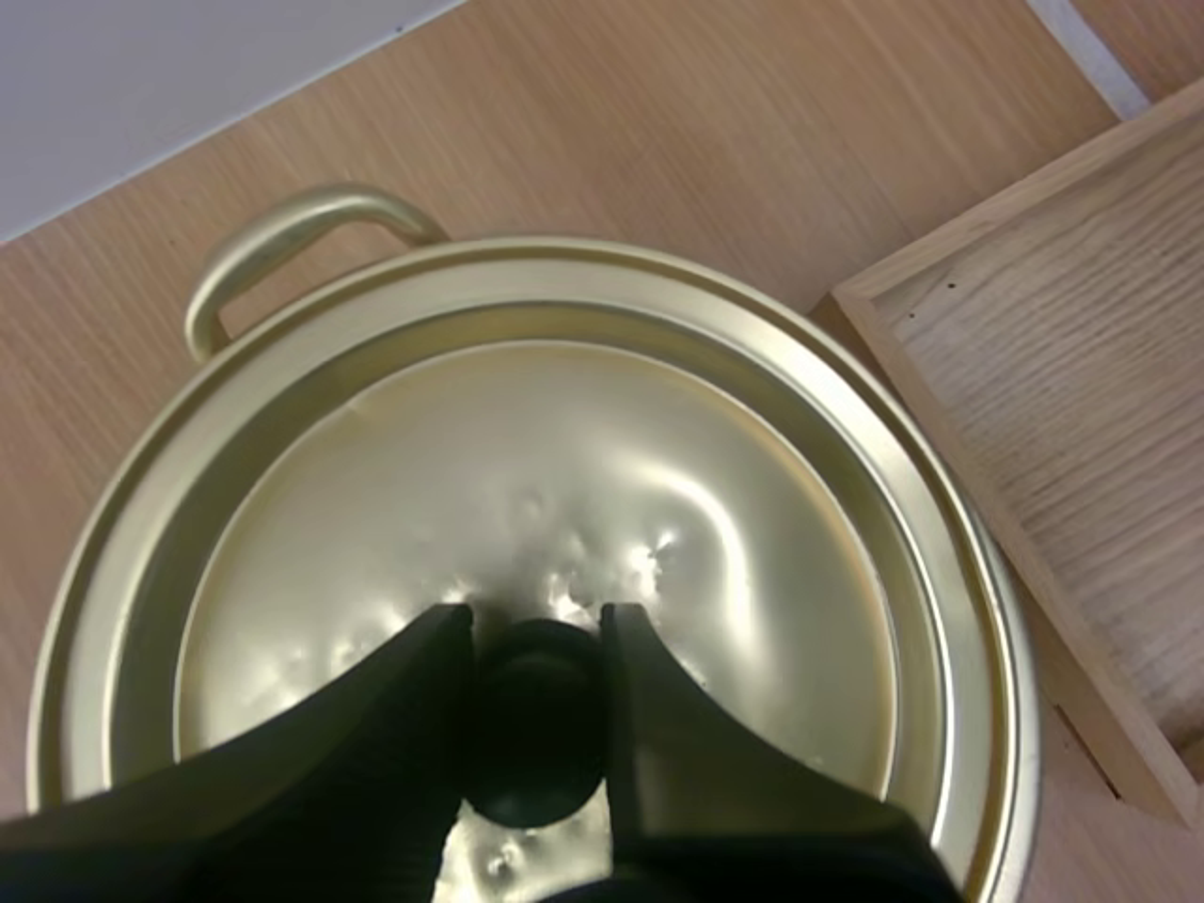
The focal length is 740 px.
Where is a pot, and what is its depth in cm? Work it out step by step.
Position in the image: (512, 427)
Endpoints: (110, 489), (1007, 575)
Size in the image = sqrt((1007 - 110)**2 + (575 - 489)**2) = 901 px
Real size ~ 16.4 cm
Depth = focal length * real size / size in the image = 740 * 16.4 / 901 = 13.5 cm
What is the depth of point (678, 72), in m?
0.233
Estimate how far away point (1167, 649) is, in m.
0.197
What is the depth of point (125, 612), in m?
0.127
